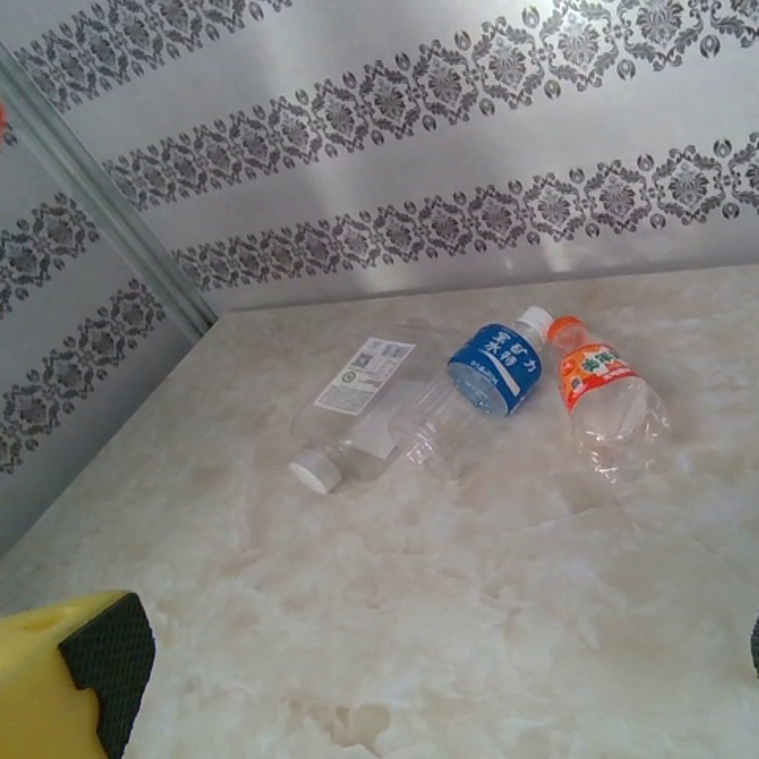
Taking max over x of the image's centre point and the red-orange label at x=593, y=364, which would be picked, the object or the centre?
the object

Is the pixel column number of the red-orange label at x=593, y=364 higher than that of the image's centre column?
yes

